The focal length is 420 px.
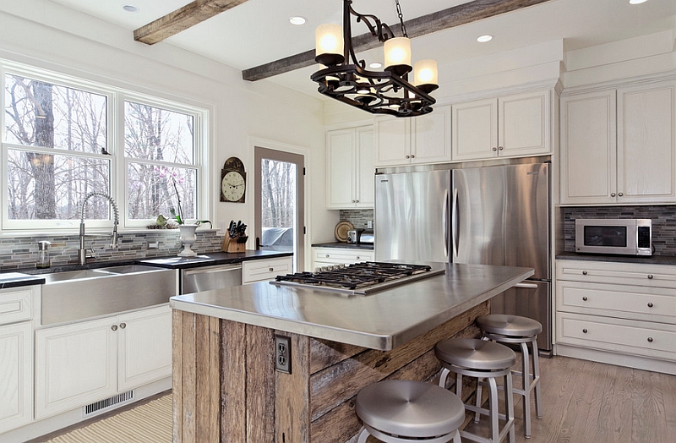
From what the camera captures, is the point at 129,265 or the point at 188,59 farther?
the point at 188,59

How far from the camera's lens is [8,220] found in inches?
112

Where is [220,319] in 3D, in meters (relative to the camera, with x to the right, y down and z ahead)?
(-0.44, 0.37, 1.56)

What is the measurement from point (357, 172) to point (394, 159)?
886 mm

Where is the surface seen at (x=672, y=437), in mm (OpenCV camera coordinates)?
(1883, 1217, 2369)

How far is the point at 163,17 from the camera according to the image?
10.2ft

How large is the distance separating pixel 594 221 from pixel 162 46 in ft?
13.6

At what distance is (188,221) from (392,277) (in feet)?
8.43

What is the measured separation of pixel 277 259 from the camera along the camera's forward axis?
12.8ft

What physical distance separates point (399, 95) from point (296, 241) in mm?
2078

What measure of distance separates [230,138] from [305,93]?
1.35 meters

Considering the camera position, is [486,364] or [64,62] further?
[64,62]

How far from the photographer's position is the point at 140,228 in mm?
3535

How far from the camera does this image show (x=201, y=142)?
4074mm

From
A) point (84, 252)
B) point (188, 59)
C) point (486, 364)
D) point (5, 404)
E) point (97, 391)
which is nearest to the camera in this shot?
point (486, 364)

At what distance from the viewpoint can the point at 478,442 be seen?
201 centimetres

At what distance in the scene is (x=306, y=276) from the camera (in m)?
2.07

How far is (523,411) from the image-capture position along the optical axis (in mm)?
2443

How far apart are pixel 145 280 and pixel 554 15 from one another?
3.53 m

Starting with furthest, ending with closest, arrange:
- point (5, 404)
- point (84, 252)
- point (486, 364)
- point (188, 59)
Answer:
point (188, 59)
point (84, 252)
point (5, 404)
point (486, 364)

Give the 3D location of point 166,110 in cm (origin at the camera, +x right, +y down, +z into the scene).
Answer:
(-156, -102, 384)

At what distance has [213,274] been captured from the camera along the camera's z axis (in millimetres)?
3291

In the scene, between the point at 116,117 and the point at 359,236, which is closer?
the point at 116,117
